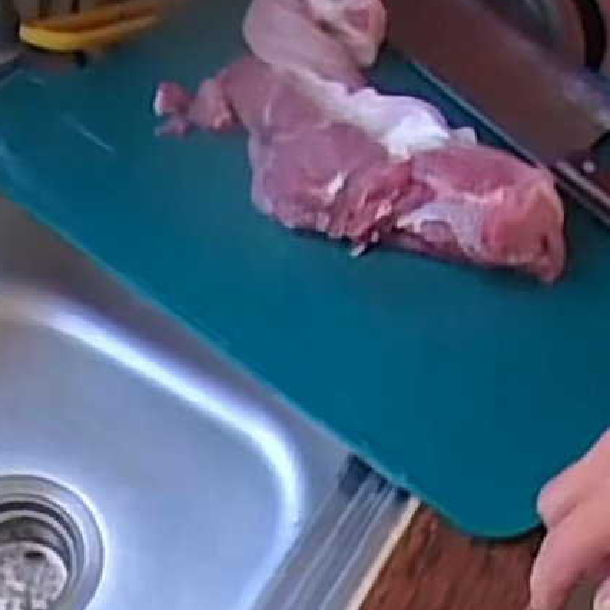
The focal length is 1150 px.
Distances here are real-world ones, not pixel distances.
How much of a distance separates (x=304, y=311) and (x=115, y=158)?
0.15 metres

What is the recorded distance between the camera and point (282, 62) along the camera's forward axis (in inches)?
25.99

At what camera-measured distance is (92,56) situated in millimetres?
693

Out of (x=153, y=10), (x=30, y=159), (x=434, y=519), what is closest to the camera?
(x=434, y=519)

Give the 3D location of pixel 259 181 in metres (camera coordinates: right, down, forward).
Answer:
(-0.024, -0.067, 0.619)

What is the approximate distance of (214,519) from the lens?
74.8cm

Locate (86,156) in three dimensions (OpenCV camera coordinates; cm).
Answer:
(-12.4, -8.4, 65.1)

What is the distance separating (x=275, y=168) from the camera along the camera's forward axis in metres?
0.61

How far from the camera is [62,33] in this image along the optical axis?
67.7 centimetres

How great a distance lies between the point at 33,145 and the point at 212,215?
0.11 meters

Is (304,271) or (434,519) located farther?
(304,271)

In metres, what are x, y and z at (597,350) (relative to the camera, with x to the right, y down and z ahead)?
(0.148, 0.023, 0.576)

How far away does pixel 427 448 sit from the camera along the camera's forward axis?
1.783ft

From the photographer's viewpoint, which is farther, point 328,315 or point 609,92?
point 609,92

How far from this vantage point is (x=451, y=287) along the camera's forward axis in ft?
1.98

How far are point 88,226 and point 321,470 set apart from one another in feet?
0.75

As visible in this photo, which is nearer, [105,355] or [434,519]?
[434,519]

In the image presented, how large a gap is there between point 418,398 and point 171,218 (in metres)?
0.18

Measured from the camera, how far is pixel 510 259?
0.58 meters

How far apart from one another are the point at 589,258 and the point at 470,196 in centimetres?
7.9

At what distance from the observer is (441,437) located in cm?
54.8

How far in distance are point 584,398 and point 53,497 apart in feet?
1.19

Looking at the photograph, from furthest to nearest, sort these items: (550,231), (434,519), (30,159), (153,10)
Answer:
(153,10) > (30,159) > (550,231) > (434,519)
